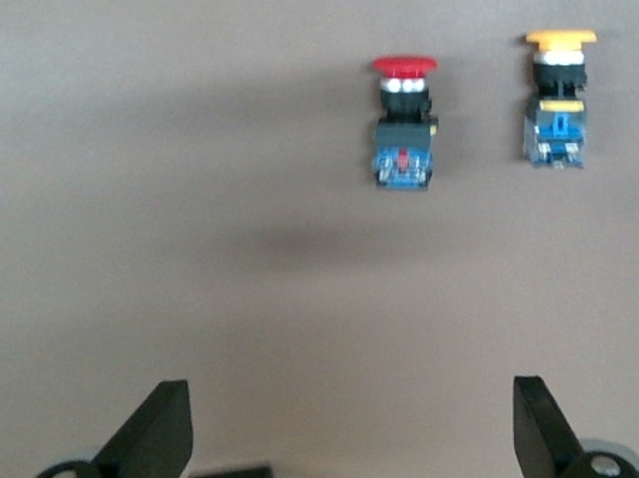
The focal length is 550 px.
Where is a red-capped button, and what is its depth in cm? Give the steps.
Pixel: (392, 65)
Endpoints: (374, 67), (436, 67)
Size in the image = 436 - 374 = 62 px
Actual size ≈ 3.7 cm
Depth = focal length · actual size / size in the image = 550 · 3.7 / 62 = 32.8 cm
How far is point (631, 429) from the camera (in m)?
0.398
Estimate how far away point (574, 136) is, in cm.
31.3
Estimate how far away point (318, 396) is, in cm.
40.8
